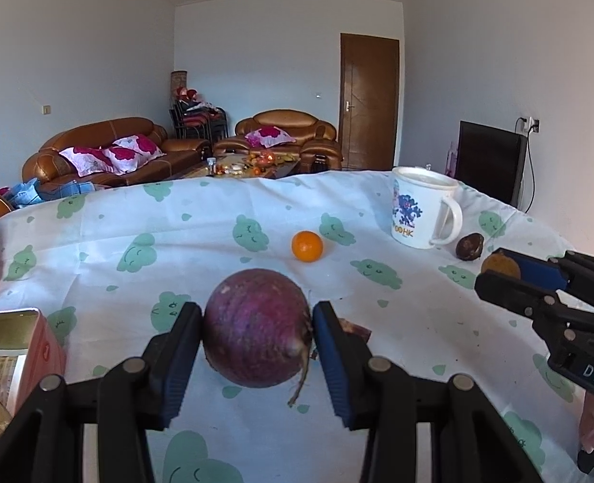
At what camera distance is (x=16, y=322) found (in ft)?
0.47

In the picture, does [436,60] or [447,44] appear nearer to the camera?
[447,44]

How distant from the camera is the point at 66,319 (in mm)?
201

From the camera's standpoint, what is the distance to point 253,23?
3.46m

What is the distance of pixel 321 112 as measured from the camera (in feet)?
13.11

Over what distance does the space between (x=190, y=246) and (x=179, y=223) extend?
4.4 cm

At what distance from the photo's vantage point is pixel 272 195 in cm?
41.5

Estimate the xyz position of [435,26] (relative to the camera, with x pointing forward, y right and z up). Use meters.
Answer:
(2.384, 1.683, 2.381)

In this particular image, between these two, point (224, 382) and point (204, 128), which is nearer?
point (224, 382)

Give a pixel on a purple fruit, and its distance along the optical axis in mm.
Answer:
(257,333), 100 mm

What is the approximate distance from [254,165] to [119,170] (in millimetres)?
1214

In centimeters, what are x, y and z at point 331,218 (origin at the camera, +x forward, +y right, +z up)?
(42.7, 5.1, 3.4)

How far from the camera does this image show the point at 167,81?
3713mm

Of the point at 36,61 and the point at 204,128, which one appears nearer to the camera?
the point at 36,61

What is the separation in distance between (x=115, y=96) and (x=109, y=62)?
1.512 ft

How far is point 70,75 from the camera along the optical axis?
1.93m

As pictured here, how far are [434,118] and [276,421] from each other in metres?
3.52

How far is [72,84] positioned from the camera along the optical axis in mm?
2000
